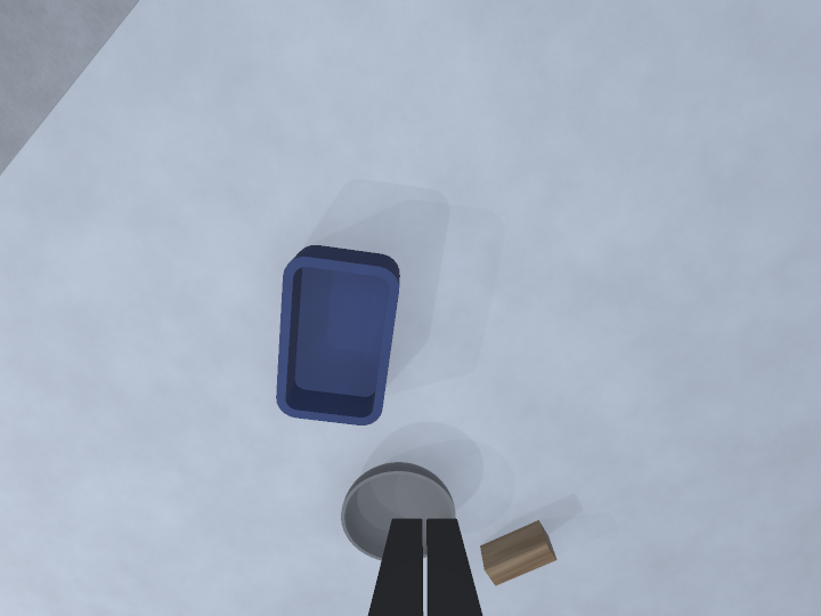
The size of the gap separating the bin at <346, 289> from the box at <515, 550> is 6.8 inches.
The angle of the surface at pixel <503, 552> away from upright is 0 deg.
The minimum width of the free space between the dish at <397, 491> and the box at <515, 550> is 1.7 inches.
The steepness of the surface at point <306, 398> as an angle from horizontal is 90 deg.
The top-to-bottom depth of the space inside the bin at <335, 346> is 1.2 inches.
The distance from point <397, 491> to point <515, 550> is 4.4 inches.
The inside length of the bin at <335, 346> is 4.1 inches.
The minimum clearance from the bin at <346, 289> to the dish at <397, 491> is 2.0 inches.
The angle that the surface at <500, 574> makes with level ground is 0 deg.
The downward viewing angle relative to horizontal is 71 deg.
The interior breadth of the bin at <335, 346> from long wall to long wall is 2.4 inches.
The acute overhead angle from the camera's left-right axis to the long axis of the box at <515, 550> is 30 deg.
